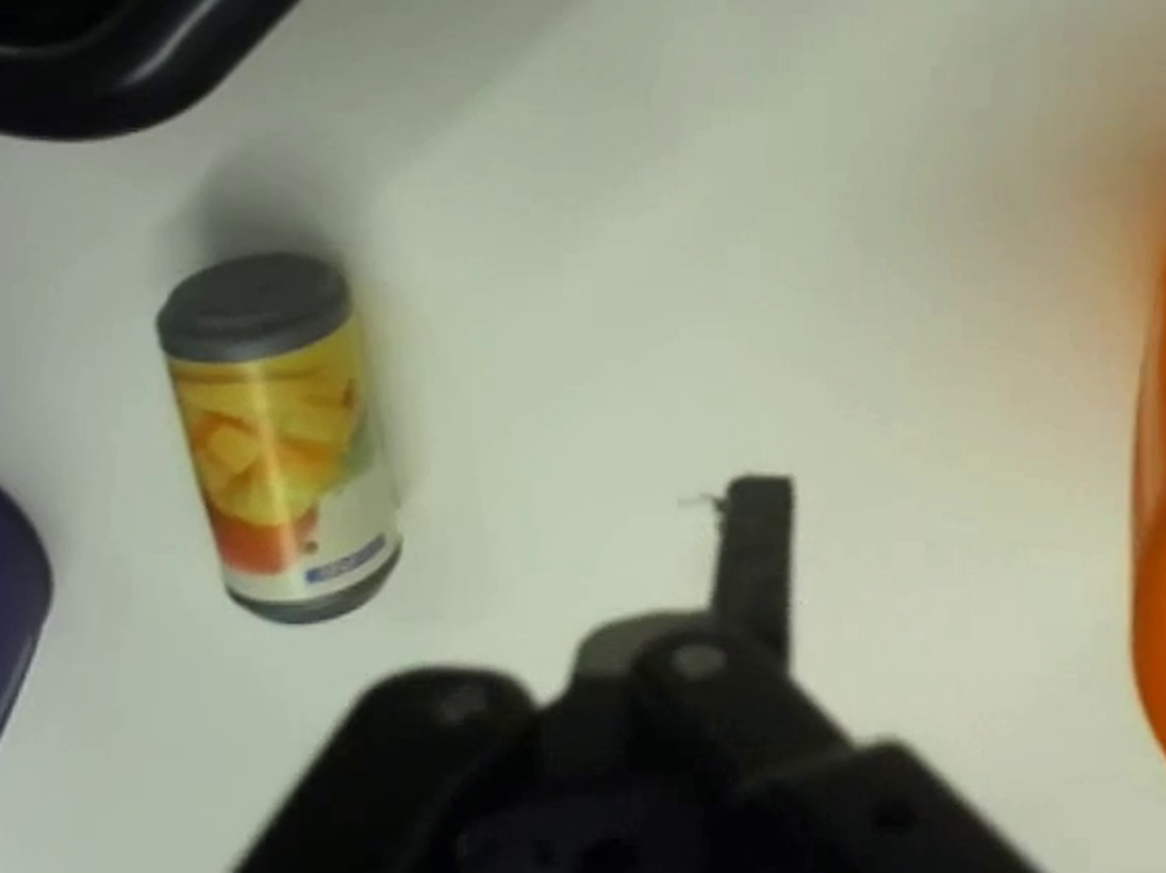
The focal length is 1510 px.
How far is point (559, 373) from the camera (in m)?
0.240
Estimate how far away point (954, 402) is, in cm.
23.8
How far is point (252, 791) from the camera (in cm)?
28.7
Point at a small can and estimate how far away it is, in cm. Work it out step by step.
Position in the image: (279, 443)
Opposite edges: (240, 256), (335, 614)
Apparent size = √((335 − 240)² + (614 − 256)²) = 370 px
Actual size ≈ 5.7 cm
Depth = focal length × actual size ÷ apparent size = 1510 × 5.7 ÷ 370 = 23.3 cm
